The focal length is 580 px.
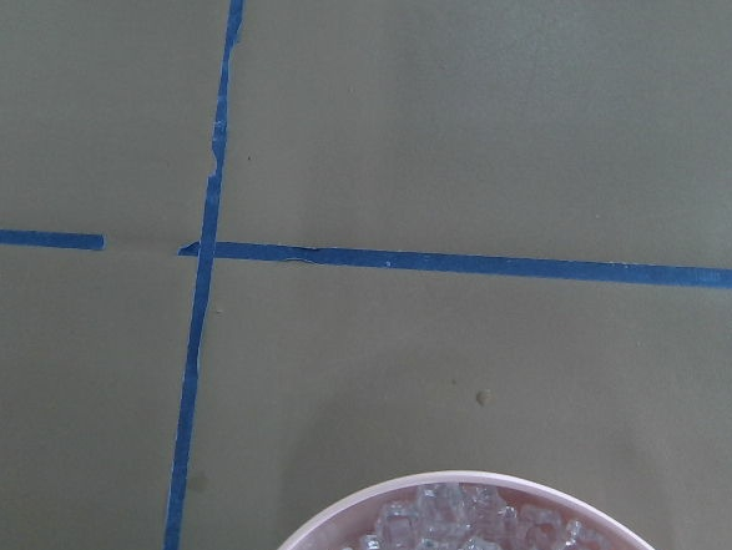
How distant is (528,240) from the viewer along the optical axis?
1.042ft

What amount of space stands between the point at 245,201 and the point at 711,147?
0.265 m

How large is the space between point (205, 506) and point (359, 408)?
0.110 m

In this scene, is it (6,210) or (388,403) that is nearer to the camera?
(388,403)

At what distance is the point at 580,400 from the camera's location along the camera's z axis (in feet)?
0.996

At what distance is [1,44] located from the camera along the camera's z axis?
1.341 ft

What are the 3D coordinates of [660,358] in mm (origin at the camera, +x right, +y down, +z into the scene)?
(153, 44, 298)

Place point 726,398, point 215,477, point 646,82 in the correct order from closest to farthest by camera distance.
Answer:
1. point 726,398
2. point 646,82
3. point 215,477

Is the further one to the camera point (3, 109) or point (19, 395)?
point (3, 109)

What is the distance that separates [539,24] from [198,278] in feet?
0.827

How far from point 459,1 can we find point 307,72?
0.330 ft

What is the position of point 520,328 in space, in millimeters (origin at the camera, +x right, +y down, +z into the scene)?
(85, 29, 314)

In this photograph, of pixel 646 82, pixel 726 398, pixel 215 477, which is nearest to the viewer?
pixel 726 398

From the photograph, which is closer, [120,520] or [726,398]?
[726,398]

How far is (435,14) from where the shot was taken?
34.2 cm

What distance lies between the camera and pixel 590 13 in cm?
32.3

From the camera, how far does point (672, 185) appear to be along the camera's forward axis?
0.304 metres

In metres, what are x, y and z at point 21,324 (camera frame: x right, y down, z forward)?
(-0.225, 0.033, 0.381)

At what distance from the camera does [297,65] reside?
1.174 feet

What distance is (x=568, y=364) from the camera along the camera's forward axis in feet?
1.007

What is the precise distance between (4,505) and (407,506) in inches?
10.62

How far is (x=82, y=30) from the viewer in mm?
395

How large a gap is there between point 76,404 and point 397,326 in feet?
0.687
